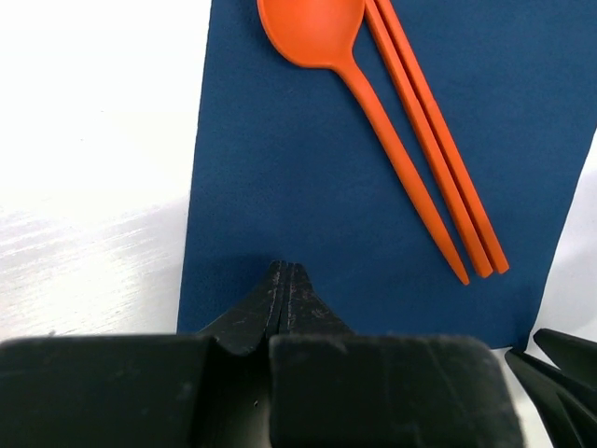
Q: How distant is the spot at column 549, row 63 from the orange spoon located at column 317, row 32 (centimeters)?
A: 12.0
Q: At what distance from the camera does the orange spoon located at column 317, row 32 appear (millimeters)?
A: 136
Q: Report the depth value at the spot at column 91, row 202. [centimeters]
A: 13.2
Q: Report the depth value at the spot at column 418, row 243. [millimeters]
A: 181
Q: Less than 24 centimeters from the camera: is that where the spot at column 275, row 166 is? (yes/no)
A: yes
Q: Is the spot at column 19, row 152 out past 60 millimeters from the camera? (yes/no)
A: yes
